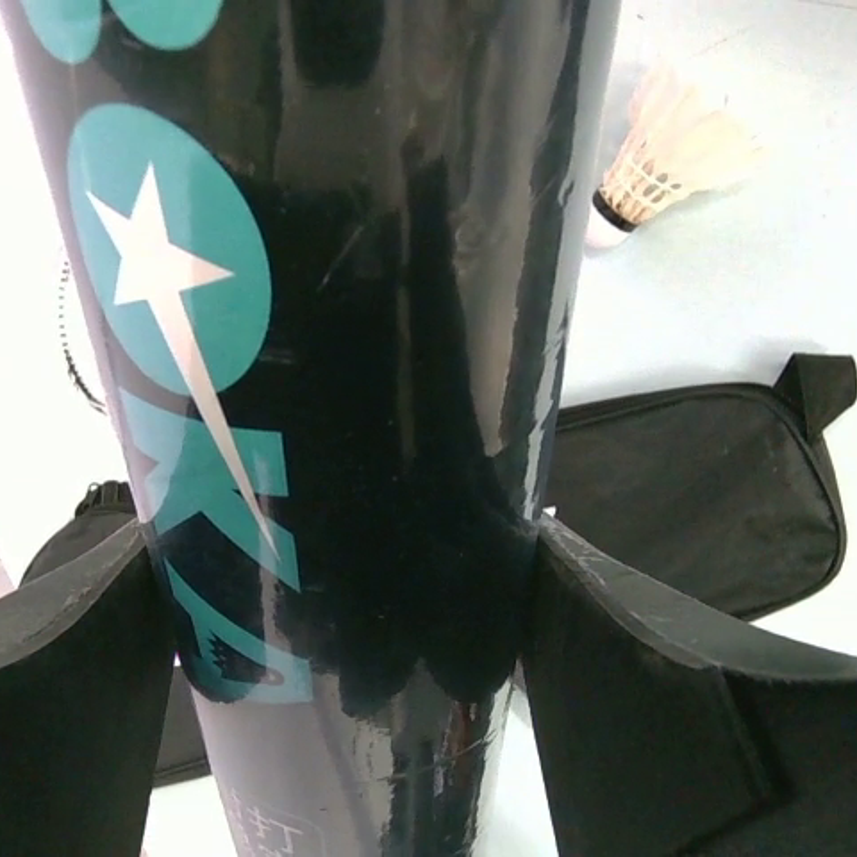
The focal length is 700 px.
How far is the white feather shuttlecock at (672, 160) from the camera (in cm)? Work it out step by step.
Actual size ≈ 7.0 cm
Edges: (622, 239), (713, 98)
Size in the image = sqrt((713 - 622)^2 + (239 - 98)^2) = 168 px
Depth = focal length * actual size / size in the image = 700 * 7.0 / 168 = 29.2 cm
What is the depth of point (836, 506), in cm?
26.3
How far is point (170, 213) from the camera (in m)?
0.063
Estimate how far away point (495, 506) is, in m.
0.088
